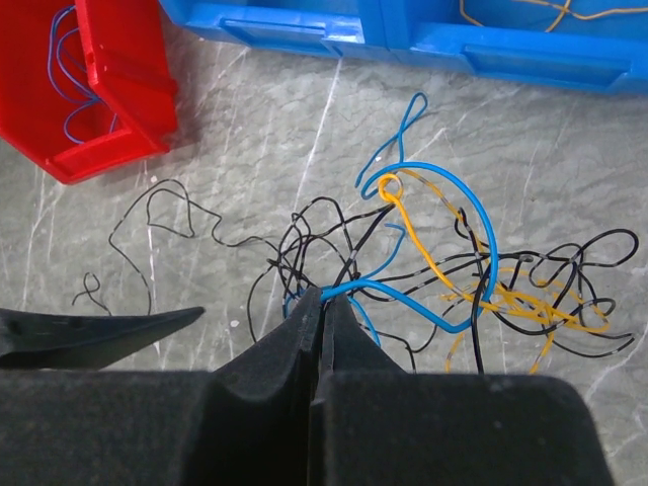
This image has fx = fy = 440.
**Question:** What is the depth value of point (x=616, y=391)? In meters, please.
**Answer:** 0.240 m.

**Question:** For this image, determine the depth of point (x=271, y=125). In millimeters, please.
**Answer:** 327 mm.

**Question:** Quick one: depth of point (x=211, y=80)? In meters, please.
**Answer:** 0.349 m.

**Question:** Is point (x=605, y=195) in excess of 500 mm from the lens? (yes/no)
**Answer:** No.

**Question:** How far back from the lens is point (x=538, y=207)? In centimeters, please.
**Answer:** 25.1 cm.

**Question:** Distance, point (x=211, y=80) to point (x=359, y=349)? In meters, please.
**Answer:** 0.315 m.

